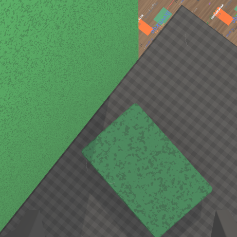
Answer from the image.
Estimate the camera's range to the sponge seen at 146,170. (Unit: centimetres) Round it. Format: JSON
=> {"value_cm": 24}
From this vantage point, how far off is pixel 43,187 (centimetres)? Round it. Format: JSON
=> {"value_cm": 28}
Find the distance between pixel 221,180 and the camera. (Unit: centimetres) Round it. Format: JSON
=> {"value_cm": 27}
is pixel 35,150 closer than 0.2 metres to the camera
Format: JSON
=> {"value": false}
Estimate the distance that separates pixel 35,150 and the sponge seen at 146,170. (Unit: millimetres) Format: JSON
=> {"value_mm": 265}
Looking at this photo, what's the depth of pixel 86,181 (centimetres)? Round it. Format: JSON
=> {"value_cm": 28}
